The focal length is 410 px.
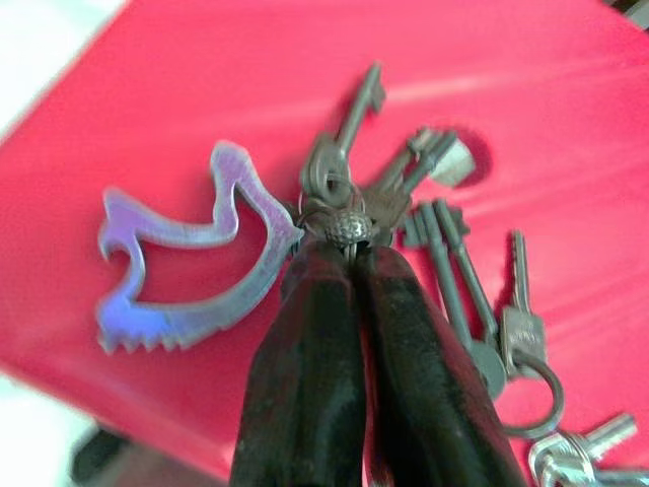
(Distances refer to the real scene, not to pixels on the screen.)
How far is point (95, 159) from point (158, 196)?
22 millimetres

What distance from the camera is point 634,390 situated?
13.4cm

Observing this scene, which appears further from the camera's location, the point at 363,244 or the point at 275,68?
the point at 275,68

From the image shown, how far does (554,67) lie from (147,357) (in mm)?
178

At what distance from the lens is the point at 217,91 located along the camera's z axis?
133 mm

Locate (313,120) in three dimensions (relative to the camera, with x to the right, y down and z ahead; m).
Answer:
(-0.003, -0.040, 0.135)

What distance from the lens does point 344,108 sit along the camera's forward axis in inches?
5.43

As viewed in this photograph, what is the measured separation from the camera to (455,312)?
12.5 centimetres

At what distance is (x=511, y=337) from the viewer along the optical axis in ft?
0.41

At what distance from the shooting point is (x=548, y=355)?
13.1 centimetres

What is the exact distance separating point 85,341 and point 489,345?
0.11 metres

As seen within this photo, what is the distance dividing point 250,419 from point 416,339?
26 millimetres

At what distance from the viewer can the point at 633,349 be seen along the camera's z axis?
138 millimetres

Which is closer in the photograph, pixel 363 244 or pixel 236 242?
pixel 363 244

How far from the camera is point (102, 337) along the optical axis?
10.4 centimetres

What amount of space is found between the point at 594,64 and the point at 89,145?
0.19m

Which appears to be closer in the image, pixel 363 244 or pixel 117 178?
pixel 363 244

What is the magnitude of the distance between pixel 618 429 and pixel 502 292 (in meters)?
0.05

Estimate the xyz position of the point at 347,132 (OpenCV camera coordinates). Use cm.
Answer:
(0.8, -3.4, 12.9)

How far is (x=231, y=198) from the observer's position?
0.383ft

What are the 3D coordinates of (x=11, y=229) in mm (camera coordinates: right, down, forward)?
(-85, -3, 111)
